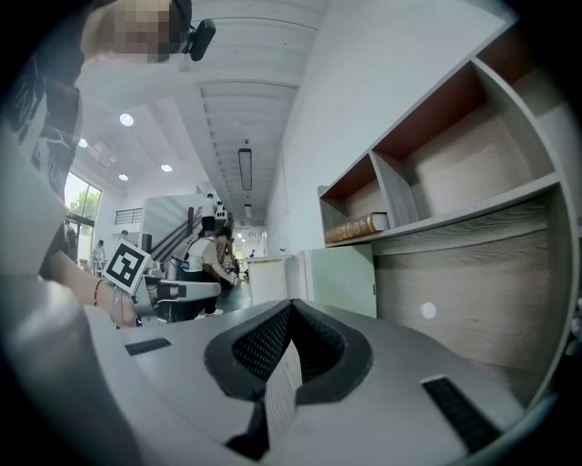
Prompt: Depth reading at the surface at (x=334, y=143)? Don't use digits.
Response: six hundred sixty-one millimetres

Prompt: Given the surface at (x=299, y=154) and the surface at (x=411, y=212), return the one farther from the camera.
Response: the surface at (x=299, y=154)

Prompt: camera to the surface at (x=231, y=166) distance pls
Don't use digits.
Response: two thousand four hundred ninety-six millimetres

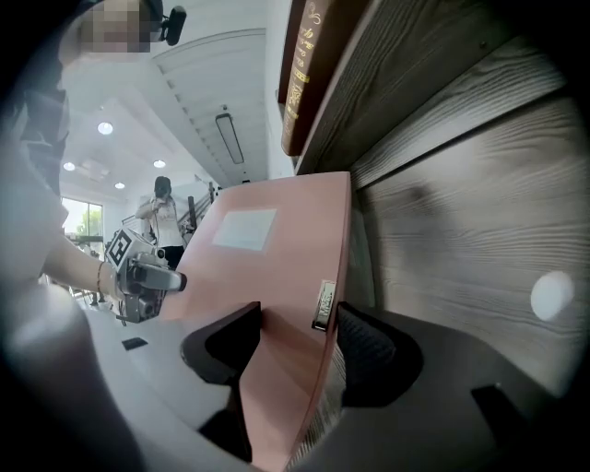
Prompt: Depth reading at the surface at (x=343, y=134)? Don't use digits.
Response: one hundred fifty-four millimetres

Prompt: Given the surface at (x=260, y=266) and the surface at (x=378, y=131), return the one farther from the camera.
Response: the surface at (x=378, y=131)

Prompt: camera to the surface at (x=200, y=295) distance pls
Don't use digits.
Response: one hundred twenty-six millimetres

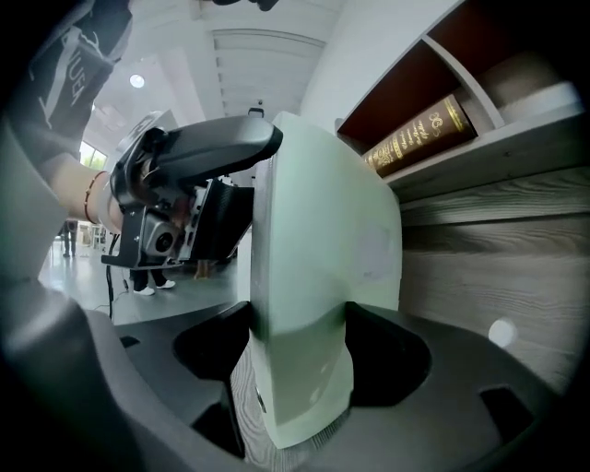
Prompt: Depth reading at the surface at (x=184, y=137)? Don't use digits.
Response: fifty-seven millimetres

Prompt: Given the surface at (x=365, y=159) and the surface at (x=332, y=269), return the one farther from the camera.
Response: the surface at (x=365, y=159)

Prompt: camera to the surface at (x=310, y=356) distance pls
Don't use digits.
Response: sixty-nine millimetres

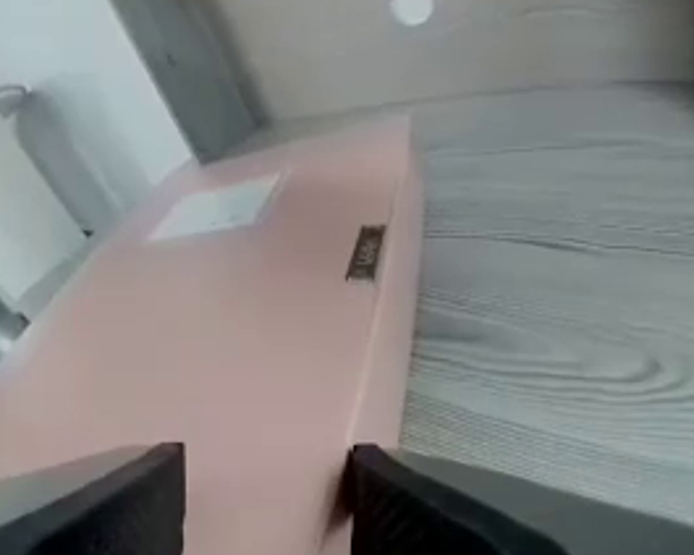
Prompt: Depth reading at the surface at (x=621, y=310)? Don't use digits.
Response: one hundred seventy-three millimetres

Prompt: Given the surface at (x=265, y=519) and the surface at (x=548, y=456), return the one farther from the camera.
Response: the surface at (x=548, y=456)

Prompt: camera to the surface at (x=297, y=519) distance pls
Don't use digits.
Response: ninety-five millimetres

